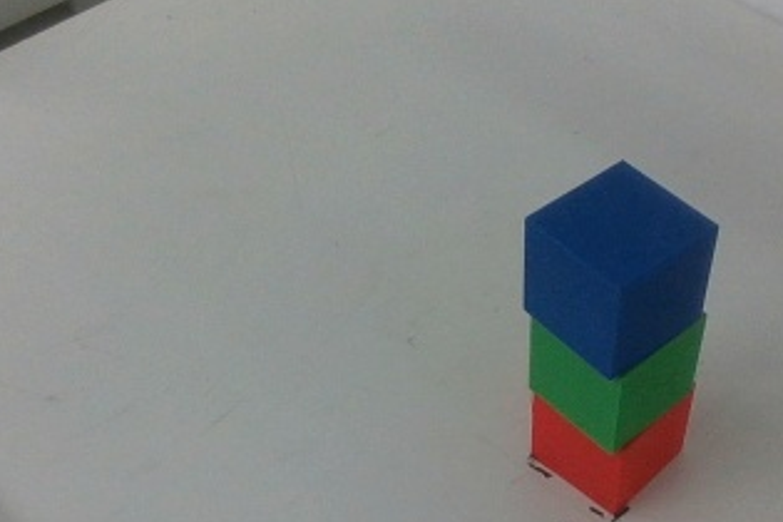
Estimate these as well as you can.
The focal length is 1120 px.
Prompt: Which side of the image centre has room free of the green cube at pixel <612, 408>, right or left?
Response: Left

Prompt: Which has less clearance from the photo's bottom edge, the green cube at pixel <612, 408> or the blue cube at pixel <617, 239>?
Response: The green cube

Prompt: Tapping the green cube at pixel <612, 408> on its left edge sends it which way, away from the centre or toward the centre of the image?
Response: Away from the centre

